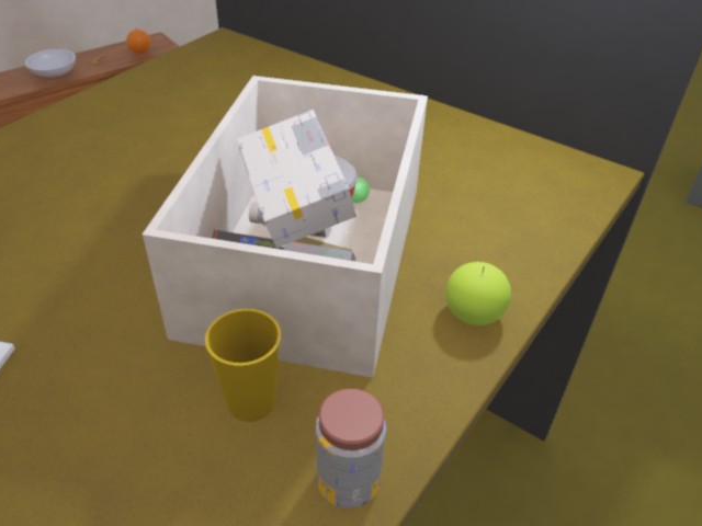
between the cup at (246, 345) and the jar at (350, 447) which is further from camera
the cup
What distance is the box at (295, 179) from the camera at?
80.2 cm
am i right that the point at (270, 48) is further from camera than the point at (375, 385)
yes
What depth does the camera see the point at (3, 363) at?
77.8 cm
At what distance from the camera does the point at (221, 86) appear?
131.2 cm
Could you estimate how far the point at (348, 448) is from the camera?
58.6 cm
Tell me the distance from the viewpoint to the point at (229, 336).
71.4 cm
